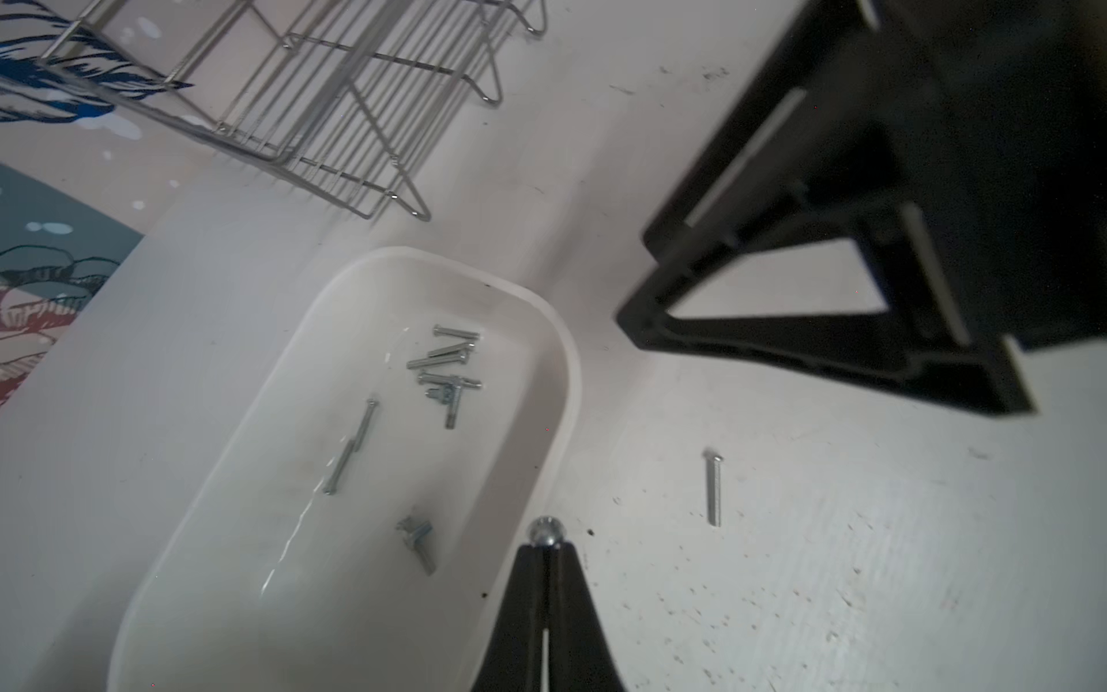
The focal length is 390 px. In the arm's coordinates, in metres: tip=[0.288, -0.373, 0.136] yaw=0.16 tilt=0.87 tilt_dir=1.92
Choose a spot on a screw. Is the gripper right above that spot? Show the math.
Screw: at (545, 533)
Spot straight below the gripper: (599, 528)
Offset right in the picture ≈ -0.001 m
Offset up in the picture ≈ 0.005 m
Picture right, in the arm's axes = (cos(yaw), sin(yaw)) = (cos(0.16), sin(0.16)) = (0.987, 0.159)
Picture up, in the arm's axes = (-sin(yaw), cos(yaw)) = (-0.159, 0.987)
Move = offset right × picture right + offset up × picture up = -0.001 × (0.987, 0.159) + 0.005 × (-0.159, 0.987) = (-0.002, 0.005) m
Target = tip + move = (0.288, -0.373) + (-0.002, 0.005) = (0.286, -0.368) m
Length of the move = √((-0.002)² + 0.005²) = 0.005 m
Lined up (within 0.02 m)? 0.005 < 0.02, so yes
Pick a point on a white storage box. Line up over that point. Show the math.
White storage box: at (569, 371)
Spot straight below the gripper: (599, 528)
Offset right in the picture ≈ -0.003 m
Offset up in the picture ≈ 0.062 m
Picture right, in the arm's axes = (cos(yaw), sin(yaw)) = (cos(0.16), sin(0.16)) = (0.987, 0.159)
Picture up, in the arm's axes = (-sin(yaw), cos(yaw)) = (-0.159, 0.987)
Move = offset right × picture right + offset up × picture up = -0.003 × (0.987, 0.159) + 0.062 × (-0.159, 0.987) = (-0.013, 0.061) m
Target = tip + move = (0.288, -0.373) + (-0.013, 0.061) = (0.275, -0.312) m
Length of the move = √((-0.013)² + 0.061²) = 0.062 m
Lined up to begin with (within 0.02 m)? 0.062 ≥ 0.02, so no
